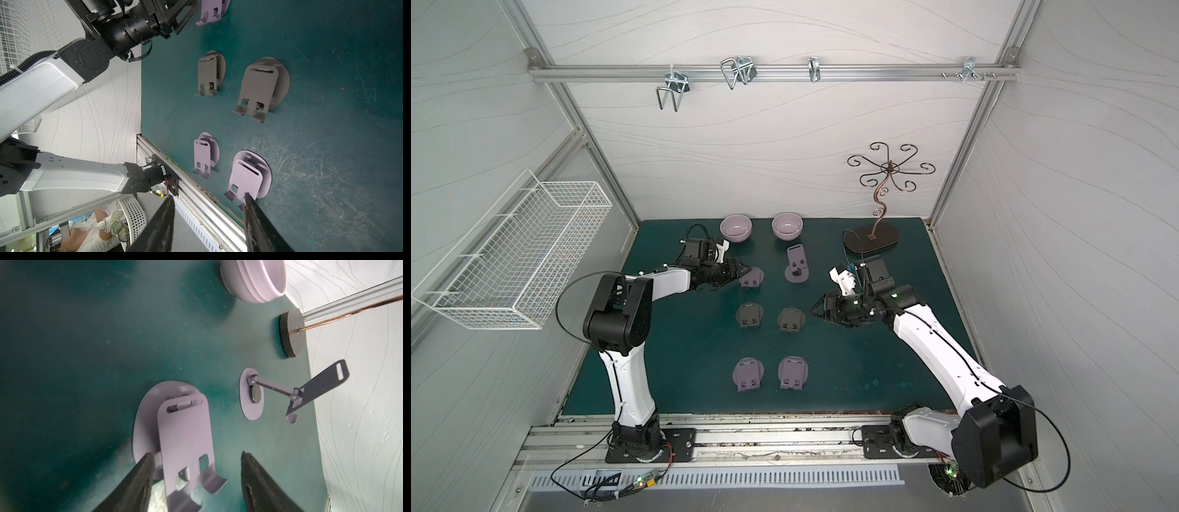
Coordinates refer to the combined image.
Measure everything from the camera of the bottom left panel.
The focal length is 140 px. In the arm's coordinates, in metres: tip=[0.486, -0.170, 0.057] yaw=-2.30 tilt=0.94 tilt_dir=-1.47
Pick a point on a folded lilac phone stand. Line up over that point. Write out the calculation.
Folded lilac phone stand: pixel (185, 434)
Spot straight below the gripper: (176, 452)
Offset right in the image ≈ 0.008 m
Offset up in the image ≈ 0.012 m
Image right, in the arm's axes = (cos(yaw), sin(yaw)) = (cos(-2.30), sin(-2.30)) = (-0.666, -0.746)
Image up, in the arm's axes = (-sin(yaw), cos(yaw)) = (0.746, -0.666)
Move = offset right × image right + offset up × image up = 0.008 × (-0.666, -0.746) + 0.012 × (0.746, -0.666) = (0.004, -0.014) m
Goal = tip + move = (0.486, -0.170) + (0.004, -0.014) = (0.490, -0.184) m
Length of the move = √(0.004² + (-0.014)²) = 0.015 m
Lined up to begin with (within 0.02 m)? 0.015 < 0.02, so yes
